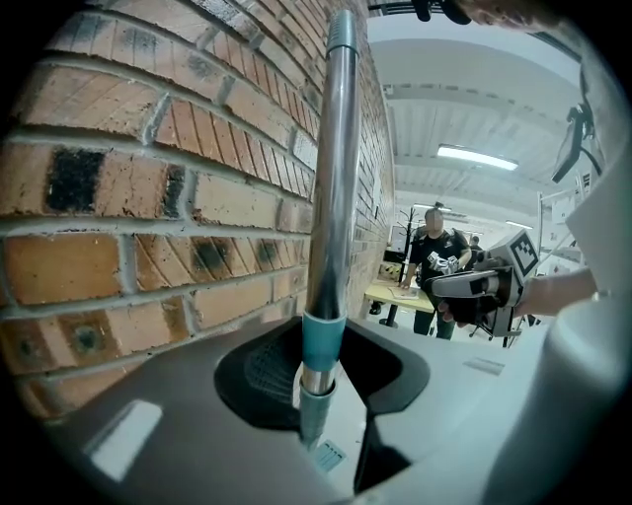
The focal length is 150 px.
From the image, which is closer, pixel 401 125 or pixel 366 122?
pixel 366 122

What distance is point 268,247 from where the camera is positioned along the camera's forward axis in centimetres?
20.8

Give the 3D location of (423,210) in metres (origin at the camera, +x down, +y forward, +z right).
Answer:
(-1.184, 4.033, 3.285)

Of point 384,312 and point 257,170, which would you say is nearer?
point 257,170

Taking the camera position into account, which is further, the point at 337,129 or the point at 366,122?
the point at 366,122

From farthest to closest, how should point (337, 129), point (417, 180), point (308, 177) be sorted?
point (417, 180), point (308, 177), point (337, 129)

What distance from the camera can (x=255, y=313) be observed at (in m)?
0.204

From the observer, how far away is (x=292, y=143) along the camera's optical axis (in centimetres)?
20.7

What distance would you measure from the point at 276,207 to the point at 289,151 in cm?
9.2

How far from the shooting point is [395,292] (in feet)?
4.374

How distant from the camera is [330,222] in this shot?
0.223ft

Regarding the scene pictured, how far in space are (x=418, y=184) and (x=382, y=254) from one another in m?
2.642

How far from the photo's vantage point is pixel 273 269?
0.737ft

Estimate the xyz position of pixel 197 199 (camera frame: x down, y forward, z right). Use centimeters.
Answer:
(-4.6, 11.5, -11.3)

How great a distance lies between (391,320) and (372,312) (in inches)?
35.60

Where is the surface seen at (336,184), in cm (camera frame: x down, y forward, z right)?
(-2.9, 6.6, 0.9)

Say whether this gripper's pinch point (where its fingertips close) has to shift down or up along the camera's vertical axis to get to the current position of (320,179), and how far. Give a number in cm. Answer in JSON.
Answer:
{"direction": "up", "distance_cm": 8.7}

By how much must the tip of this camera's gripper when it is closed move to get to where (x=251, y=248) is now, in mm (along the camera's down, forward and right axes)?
(-54, 73, -93)

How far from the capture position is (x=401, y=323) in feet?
6.661

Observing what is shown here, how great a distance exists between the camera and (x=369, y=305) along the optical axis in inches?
78.65

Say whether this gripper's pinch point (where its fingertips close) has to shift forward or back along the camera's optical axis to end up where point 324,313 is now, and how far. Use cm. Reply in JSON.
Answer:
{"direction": "back", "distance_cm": 3.6}

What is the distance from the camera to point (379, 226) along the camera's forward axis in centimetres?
141.9

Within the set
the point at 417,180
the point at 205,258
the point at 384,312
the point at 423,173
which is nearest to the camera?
the point at 205,258

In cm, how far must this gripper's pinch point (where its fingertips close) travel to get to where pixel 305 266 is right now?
20.2

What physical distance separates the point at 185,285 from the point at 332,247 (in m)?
0.148

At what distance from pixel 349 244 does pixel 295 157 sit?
21.4 centimetres

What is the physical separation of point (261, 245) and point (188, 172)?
4.79 inches
